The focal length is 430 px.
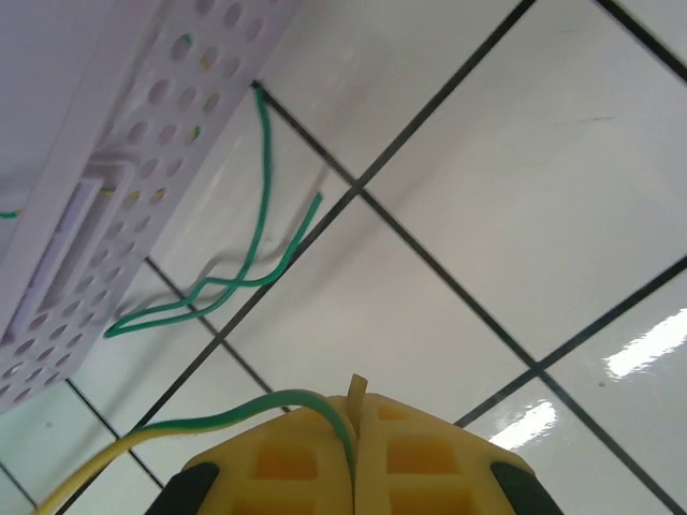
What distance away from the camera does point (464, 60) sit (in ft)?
0.491

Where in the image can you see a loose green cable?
[252, 258]

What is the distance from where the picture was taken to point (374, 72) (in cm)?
15.9

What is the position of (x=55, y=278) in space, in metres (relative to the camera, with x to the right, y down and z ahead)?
(-0.103, 0.006, 0.150)

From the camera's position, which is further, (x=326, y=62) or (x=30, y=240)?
(x=326, y=62)

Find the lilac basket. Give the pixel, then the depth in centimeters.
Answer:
(140, 140), 13.3 centimeters

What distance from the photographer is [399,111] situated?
0.159 m

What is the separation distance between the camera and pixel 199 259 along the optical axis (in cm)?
19.9

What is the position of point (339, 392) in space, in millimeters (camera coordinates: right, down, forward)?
(-2, 59, 191)

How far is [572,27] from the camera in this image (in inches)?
5.43

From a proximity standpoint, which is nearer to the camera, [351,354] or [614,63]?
[614,63]

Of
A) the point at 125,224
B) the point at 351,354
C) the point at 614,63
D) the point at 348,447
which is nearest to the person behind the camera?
the point at 348,447

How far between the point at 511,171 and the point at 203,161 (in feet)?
0.415

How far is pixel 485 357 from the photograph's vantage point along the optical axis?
0.553 feet

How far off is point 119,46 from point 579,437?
0.197m

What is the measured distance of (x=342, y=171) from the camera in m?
0.171

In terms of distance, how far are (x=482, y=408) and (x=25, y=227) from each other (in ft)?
0.558

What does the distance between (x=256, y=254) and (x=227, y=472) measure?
0.135 meters

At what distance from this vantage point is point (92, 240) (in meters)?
0.152
